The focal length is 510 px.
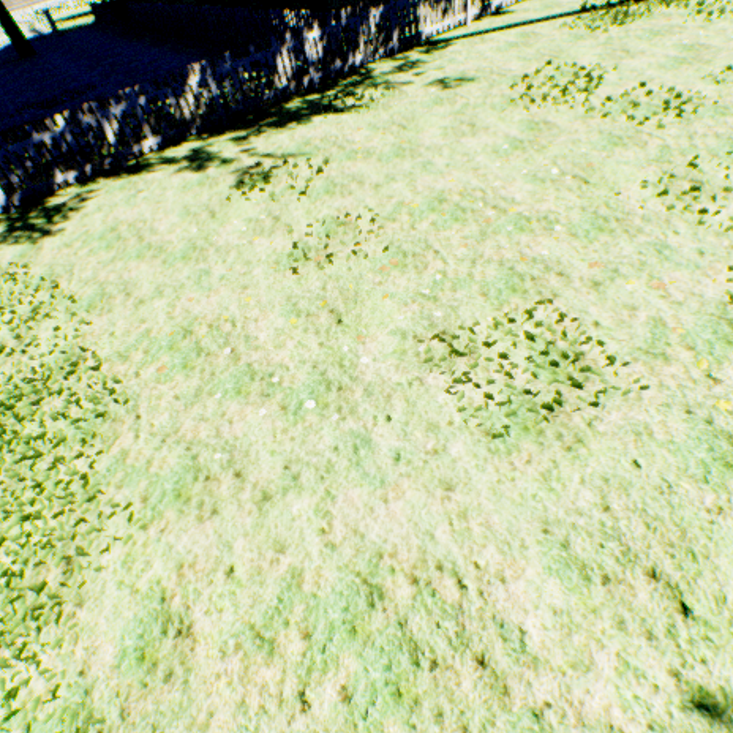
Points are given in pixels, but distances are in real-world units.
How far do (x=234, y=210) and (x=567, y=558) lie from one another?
23.9ft

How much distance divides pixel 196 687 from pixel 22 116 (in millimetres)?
20584

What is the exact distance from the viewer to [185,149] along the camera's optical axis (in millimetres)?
11283

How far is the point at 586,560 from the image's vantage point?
3387mm

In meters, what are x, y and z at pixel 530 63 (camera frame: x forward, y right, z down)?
(11.06, 3.41, -6.34)

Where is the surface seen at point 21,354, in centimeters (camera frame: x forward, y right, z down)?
(643, -451, -14)

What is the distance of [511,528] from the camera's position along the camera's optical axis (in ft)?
11.9

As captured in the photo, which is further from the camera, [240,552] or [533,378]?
[533,378]

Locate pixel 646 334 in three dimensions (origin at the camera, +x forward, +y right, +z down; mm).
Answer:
(4806, 2587, -288)

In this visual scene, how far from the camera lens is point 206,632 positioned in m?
3.43

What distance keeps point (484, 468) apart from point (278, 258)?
4.36 m

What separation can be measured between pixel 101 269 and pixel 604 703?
813 cm

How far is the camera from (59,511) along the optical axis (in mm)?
4356

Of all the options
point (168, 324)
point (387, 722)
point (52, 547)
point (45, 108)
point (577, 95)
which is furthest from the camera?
point (45, 108)

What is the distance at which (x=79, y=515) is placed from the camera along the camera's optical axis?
4.36 m

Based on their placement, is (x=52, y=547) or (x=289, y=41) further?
(x=289, y=41)

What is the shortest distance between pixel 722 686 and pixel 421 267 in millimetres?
4741

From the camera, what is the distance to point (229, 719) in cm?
301

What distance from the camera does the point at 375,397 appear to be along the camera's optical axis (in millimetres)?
4803

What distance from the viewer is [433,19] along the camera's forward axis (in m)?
13.8

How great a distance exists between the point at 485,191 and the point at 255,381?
4403 millimetres

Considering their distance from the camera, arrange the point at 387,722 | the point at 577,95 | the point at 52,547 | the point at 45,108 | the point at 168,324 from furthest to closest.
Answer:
the point at 45,108
the point at 577,95
the point at 168,324
the point at 52,547
the point at 387,722

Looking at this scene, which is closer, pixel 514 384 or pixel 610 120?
pixel 514 384
